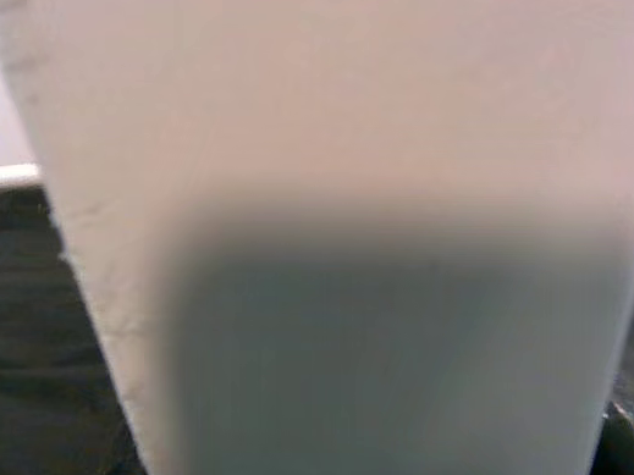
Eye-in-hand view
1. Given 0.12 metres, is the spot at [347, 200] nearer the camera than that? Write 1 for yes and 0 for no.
1
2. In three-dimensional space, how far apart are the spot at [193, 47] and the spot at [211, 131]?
0.008 metres
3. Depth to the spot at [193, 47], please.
0.045 metres
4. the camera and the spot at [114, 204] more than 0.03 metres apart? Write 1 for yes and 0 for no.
1
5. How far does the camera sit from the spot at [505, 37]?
0.045 metres
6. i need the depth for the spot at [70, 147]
0.046 metres
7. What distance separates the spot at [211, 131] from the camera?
0.047 metres
